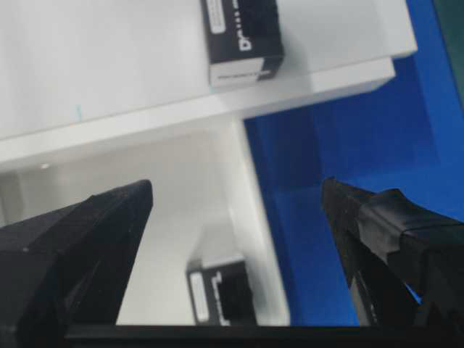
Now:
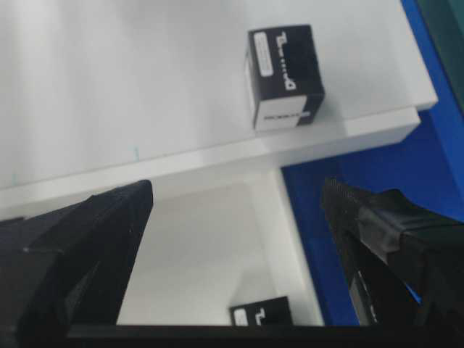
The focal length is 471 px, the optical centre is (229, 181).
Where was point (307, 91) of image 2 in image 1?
[264, 53]
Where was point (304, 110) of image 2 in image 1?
[263, 69]
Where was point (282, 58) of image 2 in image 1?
[236, 10]
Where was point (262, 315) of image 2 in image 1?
[219, 280]
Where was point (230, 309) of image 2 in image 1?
[187, 273]
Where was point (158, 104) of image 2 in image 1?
[100, 54]
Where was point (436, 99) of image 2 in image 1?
[414, 48]
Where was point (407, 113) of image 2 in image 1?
[381, 66]
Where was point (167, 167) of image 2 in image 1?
[113, 130]
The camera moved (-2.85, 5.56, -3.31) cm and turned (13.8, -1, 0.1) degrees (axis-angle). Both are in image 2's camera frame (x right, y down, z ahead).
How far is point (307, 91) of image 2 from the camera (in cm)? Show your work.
Same point in image 1: (264, 53)
Lens distortion: small
Without the rotation = (264, 53) rotated by (-13.8, 1, -0.1) degrees = (271, 169)
Disparity in y = 169 − 91 = 78 px
Pixels from centre = 169 − 181 = -12 px
Depth = (focal length × move down − pixels from centre × move ahead) ÷ disparity = (471 × 5.56 − (-12) × (-3.31)) ÷ 78 = (2618.76 − 39.72) ÷ 78 = 2579.04 ÷ 78 = 33.1 cm
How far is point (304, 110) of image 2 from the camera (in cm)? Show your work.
Same point in image 1: (263, 69)
Lens distortion: small
Without the rotation = (263, 69) rotated by (-13.8, 1, -0.1) degrees = (270, 184)
Disparity in y = 184 − 110 = 74 px
Pixels from centre = 184 − 181 = 3 px
Depth = (focal length × move down − pixels from centre × move ahead) ÷ disparity = (471 × 5.56 − 3 × (-3.31)) ÷ 74 = (2618.76 − (-9.93)) ÷ 74 = 2628.69 ÷ 74 = 35.5 cm
